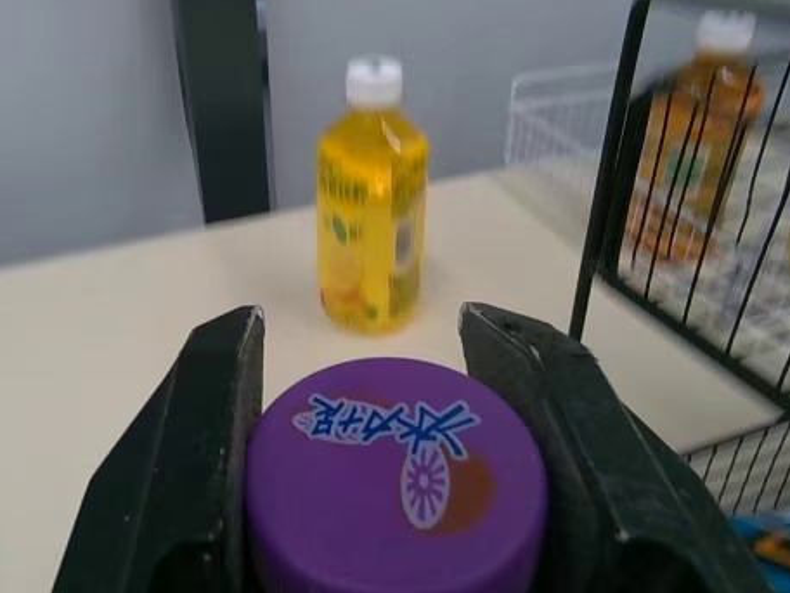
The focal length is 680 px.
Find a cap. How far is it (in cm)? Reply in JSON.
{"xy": [397, 477], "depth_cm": 6.6}
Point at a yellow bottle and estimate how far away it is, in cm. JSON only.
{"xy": [375, 151], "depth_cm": 36.1}
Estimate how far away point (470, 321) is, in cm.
9.3
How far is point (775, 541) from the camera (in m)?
0.199
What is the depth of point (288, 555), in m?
0.061
